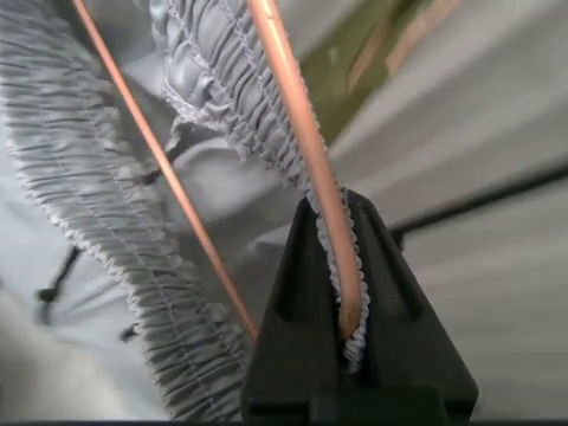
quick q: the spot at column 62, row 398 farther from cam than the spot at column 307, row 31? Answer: No
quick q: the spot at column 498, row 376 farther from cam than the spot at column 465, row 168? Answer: Yes
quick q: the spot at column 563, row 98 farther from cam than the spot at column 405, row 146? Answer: No
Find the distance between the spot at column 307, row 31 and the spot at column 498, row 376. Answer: Approximately 139.1 cm
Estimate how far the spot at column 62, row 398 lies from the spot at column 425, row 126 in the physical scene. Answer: Approximately 110.9 cm
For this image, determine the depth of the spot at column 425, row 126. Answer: Approximately 101.4 cm
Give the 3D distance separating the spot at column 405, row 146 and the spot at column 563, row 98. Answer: Approximately 39.4 cm
